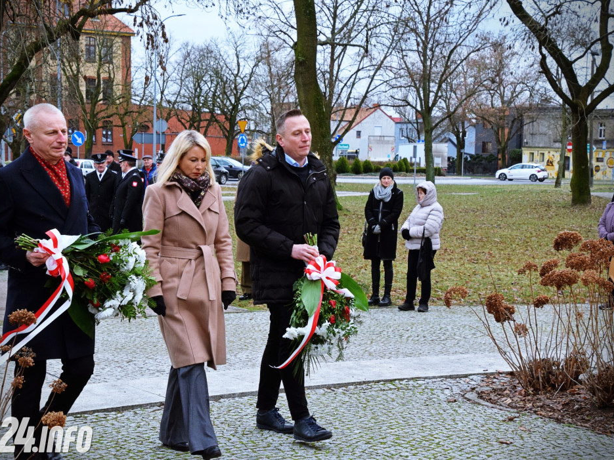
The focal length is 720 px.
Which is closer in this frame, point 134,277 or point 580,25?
point 134,277

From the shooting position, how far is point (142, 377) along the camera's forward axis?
640 cm

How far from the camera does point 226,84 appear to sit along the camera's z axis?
186 feet

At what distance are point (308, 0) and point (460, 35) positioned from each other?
1533 centimetres

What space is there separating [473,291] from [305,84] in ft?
21.9

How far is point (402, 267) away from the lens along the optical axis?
51.6ft

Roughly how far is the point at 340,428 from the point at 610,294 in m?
2.39

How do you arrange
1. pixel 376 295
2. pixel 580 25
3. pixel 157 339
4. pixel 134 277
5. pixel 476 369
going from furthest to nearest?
pixel 580 25 → pixel 376 295 → pixel 157 339 → pixel 476 369 → pixel 134 277

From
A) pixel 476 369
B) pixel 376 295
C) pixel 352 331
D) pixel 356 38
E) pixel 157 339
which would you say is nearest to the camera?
pixel 352 331

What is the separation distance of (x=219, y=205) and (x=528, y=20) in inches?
768

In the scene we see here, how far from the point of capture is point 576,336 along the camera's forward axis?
19.9 ft

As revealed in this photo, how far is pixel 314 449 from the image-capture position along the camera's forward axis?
15.2 feet

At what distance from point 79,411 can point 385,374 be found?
2734mm

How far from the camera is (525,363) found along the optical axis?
6.20m

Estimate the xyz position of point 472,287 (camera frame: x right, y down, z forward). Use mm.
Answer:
(3009, 1051, 13135)

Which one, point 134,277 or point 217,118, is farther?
point 217,118

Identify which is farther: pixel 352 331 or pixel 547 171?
pixel 547 171

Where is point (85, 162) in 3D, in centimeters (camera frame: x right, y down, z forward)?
(-1294, -394, 4180)

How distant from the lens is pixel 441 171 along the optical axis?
241ft

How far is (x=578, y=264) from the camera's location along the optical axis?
5.53 metres

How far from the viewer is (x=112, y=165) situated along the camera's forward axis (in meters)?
15.4

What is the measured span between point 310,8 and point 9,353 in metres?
13.9

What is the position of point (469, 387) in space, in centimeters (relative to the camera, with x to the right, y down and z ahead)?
(142, 138, 631)
